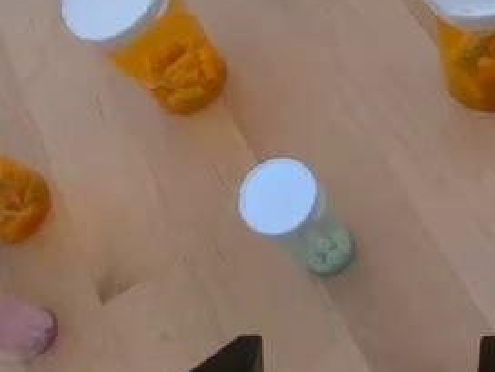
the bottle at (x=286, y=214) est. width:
21 mm
